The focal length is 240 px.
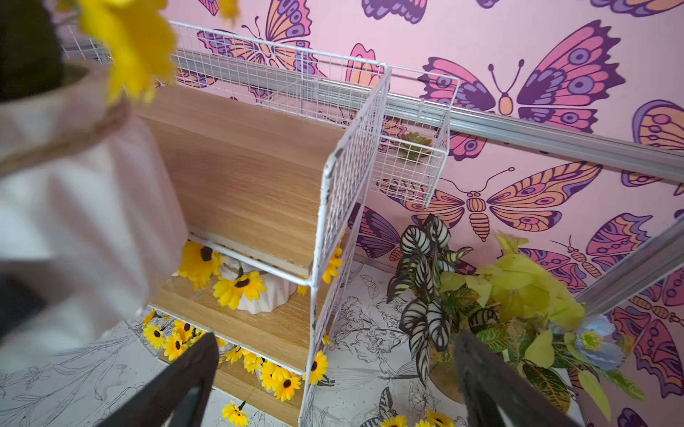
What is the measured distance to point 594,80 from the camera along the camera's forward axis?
0.343 meters

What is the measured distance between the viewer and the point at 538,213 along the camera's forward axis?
0.471 m

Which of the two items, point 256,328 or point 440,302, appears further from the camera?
point 440,302

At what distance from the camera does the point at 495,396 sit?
7.3cm

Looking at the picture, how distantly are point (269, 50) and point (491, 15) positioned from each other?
378 mm

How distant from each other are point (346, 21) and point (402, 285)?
41.8 centimetres

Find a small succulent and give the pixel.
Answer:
[415, 144]

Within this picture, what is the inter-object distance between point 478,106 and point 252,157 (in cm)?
39.0

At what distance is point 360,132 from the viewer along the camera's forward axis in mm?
148

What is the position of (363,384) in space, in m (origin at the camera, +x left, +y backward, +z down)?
(-0.052, -0.457, 0.312)

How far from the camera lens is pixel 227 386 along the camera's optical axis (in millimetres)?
426

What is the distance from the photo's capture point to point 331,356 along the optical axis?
487 mm

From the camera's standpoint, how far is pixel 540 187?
1.457 feet

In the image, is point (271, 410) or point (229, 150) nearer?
point (229, 150)

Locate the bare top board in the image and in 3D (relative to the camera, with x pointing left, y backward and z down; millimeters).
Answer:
(241, 165), at (79, -200, -34)

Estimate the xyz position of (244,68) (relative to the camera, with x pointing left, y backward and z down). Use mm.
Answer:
(181, -476, -261)

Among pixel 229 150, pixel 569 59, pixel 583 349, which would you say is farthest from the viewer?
pixel 569 59

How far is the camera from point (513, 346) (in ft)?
0.988

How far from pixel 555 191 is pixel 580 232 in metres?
0.105
